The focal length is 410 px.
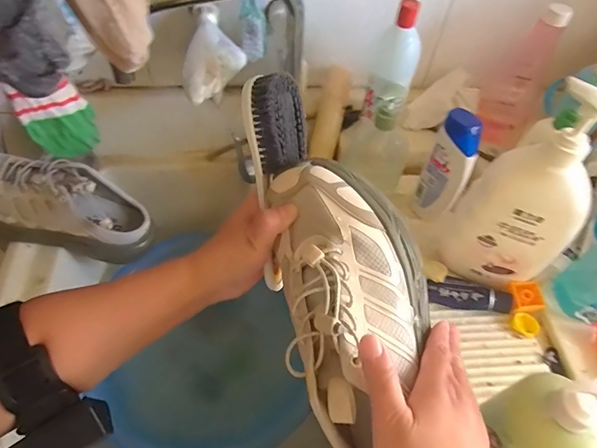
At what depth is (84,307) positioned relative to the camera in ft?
1.01

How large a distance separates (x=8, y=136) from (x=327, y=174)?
0.54 meters

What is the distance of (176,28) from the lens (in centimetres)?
58.4

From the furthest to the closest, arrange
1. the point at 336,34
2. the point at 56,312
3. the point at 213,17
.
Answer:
the point at 336,34 → the point at 213,17 → the point at 56,312

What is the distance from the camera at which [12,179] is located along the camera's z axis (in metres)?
0.52

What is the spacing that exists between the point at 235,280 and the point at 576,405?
27.2 centimetres

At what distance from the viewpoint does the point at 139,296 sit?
32.0 centimetres

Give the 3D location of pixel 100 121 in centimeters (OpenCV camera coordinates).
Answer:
(-31.4, -16.2, 64.3)

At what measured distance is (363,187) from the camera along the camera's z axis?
324mm

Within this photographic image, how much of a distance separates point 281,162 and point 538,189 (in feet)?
0.85

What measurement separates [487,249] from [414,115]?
0.28m

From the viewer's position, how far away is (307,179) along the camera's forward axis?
1.029ft

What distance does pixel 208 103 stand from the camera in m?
0.65

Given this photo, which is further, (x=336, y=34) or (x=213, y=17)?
(x=336, y=34)

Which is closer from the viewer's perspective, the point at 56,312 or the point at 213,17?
the point at 56,312

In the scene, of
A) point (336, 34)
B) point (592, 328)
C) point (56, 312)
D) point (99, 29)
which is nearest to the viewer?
point (99, 29)

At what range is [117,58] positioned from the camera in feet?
0.88

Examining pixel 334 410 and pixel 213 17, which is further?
pixel 213 17

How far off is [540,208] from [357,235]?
22.7cm

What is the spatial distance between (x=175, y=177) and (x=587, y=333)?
611 mm

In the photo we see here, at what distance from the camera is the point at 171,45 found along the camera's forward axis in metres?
0.60

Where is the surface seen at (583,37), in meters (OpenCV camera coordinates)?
(0.427, -0.279, 0.612)

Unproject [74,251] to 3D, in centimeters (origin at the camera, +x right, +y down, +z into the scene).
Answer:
(-32.4, 4.0, 58.5)
